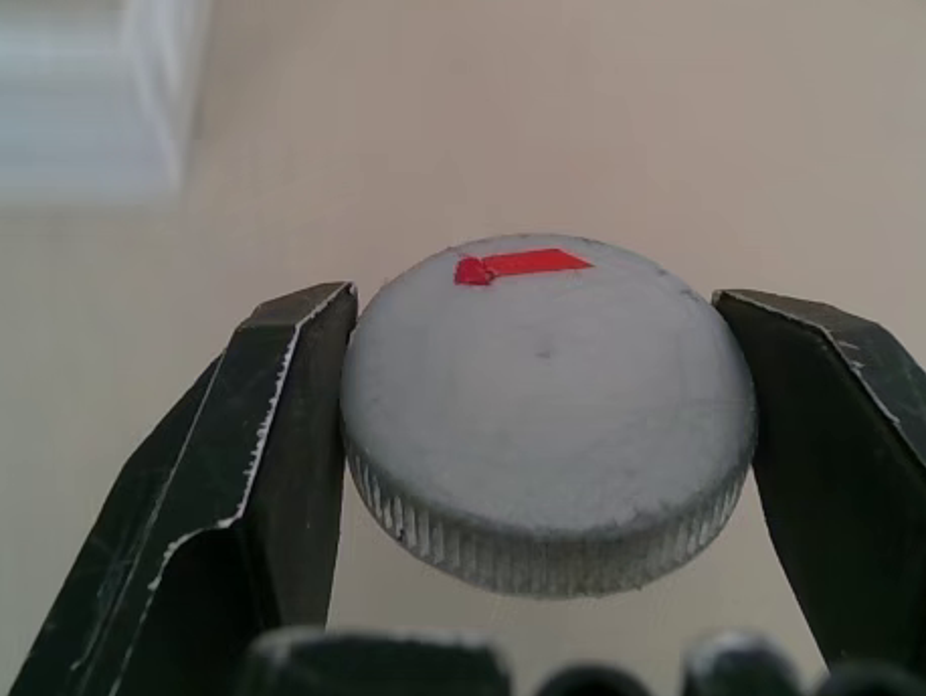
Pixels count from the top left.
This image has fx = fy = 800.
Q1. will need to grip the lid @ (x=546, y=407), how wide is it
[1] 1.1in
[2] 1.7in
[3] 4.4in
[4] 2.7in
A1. 2

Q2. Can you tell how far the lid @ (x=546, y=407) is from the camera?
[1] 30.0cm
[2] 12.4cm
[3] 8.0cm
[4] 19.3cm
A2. 3

